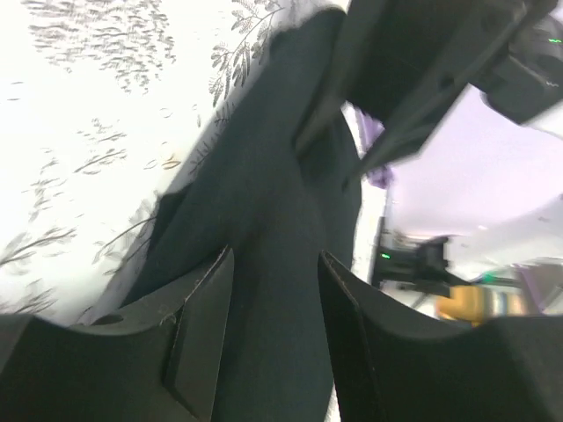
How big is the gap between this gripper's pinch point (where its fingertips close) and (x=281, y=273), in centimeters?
5.5

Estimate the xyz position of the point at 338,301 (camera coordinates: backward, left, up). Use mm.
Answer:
(-97, -18, -24)

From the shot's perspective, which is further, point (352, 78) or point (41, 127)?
point (352, 78)

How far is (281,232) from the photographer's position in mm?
201

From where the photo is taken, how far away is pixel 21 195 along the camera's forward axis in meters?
0.08

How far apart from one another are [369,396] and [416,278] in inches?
23.53

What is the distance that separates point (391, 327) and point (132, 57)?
0.360 feet

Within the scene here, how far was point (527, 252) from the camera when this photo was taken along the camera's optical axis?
0.47 meters

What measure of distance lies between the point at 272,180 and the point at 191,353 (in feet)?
0.40

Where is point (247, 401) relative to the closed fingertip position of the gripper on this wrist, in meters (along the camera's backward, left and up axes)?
(-0.028, 0.013, -0.079)

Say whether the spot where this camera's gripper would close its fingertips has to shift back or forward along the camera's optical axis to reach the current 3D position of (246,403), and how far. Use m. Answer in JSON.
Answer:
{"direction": "forward", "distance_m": 0.028}

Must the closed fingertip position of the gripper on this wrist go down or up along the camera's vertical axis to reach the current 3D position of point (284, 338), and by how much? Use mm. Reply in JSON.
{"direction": "down", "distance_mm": 56}

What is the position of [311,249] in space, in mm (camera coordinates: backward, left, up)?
(-232, -25, -24)

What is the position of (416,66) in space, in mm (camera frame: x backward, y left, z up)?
(-216, -90, 93)

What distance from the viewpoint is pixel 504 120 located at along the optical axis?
0.69 m

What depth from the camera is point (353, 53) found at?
203 mm

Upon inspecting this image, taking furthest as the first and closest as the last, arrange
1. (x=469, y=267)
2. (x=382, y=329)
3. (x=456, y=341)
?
(x=469, y=267) > (x=382, y=329) > (x=456, y=341)

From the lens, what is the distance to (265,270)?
189mm

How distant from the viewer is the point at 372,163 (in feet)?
0.67

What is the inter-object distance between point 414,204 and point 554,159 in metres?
0.31

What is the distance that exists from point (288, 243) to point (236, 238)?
47 millimetres

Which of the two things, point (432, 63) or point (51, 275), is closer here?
point (51, 275)

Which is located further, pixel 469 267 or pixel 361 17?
pixel 469 267

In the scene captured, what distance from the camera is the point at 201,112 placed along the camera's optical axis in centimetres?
14.4

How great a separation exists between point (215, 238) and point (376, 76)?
0.16 metres

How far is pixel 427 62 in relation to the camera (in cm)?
21.1

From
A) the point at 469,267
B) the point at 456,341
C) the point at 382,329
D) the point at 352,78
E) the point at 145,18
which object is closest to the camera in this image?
the point at 456,341
